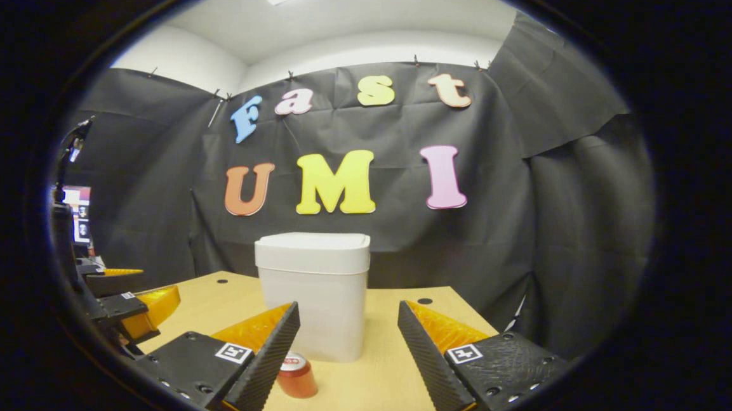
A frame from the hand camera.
What's the camera depth reading for the spot at pixel (402, 101)?
1. 89.3 cm
2. 178.9 cm
3. 358.2 cm
1
Need depth of the spot at pixel (423, 207) from the camera.
1. 112.3 cm
2. 158.5 cm
3. 79.6 cm
3
Does the spot at pixel (484, 278) fall at a range of less than 160 cm from the camera?
1. No
2. Yes
2
